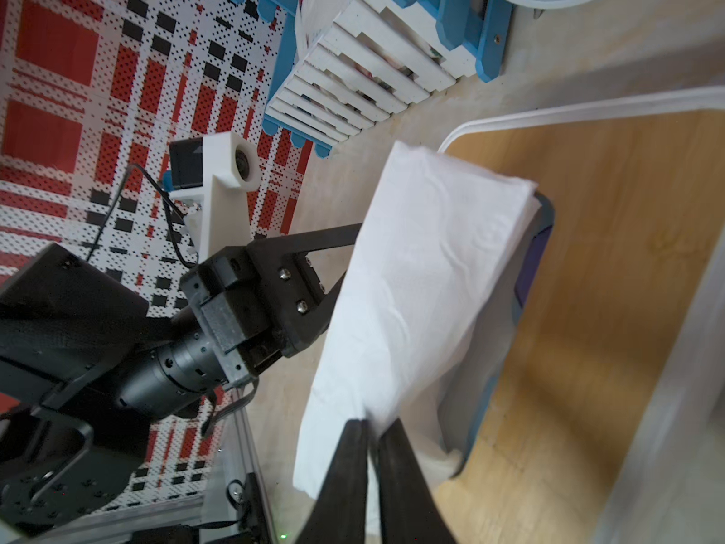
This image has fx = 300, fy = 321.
Measure the straight-line distance from pixel (x=371, y=252) to the round-cornered tissue box at (x=636, y=102). Reply in plain English.

Best guess: 3.8 inches.

Estimate the camera's range to pixel (x=13, y=239). Reply in plain English.

I'd say 17.3 inches.

Range to pixel (x=698, y=337)? Reply in plain English.

3.0 inches or so.

Depth reading at pixel (x=176, y=472)? Reply in plain English.

Close to 25.9 inches.

